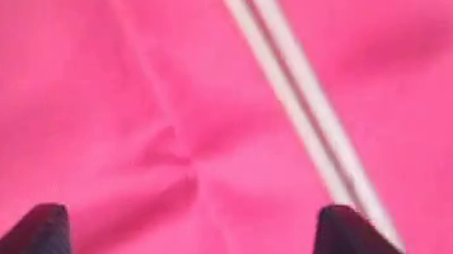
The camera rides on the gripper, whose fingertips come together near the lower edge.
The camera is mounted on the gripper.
Please report the distance between the lens and the chopsticks at pixel (243,0). In cm, please. Answer in JSON.
=> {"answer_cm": 21.4}
Say the move that gets the fingers lined up with the chopsticks at pixel (243,0). In cm, please. Answer in JSON. Count right and up as positive.
=> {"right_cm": 1.8, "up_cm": 2.3}
